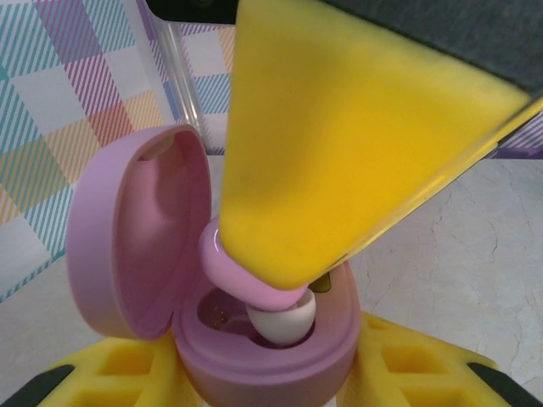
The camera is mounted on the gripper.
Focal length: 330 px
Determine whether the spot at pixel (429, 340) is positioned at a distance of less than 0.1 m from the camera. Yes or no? yes
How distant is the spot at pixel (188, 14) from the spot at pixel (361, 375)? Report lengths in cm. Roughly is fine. roughly 12 cm
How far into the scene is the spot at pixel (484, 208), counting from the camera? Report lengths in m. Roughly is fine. roughly 0.44 m
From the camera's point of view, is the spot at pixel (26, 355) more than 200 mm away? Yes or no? yes
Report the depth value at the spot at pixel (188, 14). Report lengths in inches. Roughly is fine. roughly 5 in
